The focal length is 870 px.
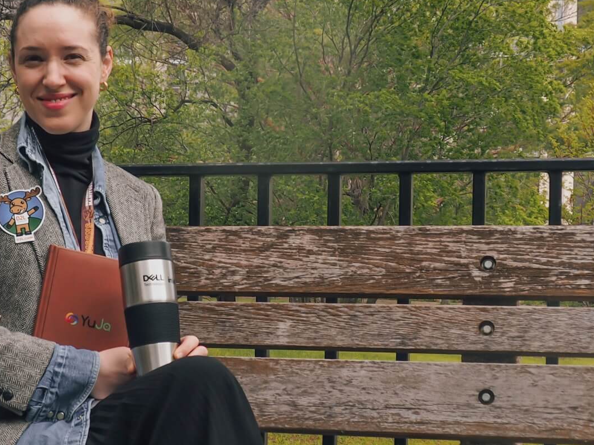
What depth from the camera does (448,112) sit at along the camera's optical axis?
15200 millimetres

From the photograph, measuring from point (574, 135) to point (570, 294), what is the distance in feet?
50.5

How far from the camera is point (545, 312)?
228cm

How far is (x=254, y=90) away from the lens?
48.5ft

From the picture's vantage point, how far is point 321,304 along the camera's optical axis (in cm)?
233

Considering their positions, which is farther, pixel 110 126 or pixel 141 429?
pixel 110 126

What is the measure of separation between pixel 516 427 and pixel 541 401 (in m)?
0.09

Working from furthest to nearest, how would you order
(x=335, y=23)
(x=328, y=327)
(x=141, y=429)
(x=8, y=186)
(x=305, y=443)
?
1. (x=335, y=23)
2. (x=305, y=443)
3. (x=328, y=327)
4. (x=8, y=186)
5. (x=141, y=429)

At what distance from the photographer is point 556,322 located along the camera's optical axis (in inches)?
89.4

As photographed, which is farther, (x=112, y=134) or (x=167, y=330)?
(x=112, y=134)

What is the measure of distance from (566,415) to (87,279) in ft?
4.10

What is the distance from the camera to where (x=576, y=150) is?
15962 mm

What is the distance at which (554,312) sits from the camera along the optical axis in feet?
7.46

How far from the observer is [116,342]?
1975 mm

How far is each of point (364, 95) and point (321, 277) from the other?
39.8ft

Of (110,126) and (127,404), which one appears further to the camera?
(110,126)

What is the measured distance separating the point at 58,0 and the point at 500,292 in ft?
4.39

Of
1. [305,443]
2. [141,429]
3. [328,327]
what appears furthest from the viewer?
[305,443]

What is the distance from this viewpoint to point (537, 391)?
2.25 meters

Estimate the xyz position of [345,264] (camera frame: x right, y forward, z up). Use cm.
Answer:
(13, 239, -11)

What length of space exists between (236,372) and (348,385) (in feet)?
1.01

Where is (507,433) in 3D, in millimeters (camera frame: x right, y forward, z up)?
(539, 2253, -540)

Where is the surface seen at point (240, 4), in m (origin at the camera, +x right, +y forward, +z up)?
(-0.98, 15.25, 3.82)
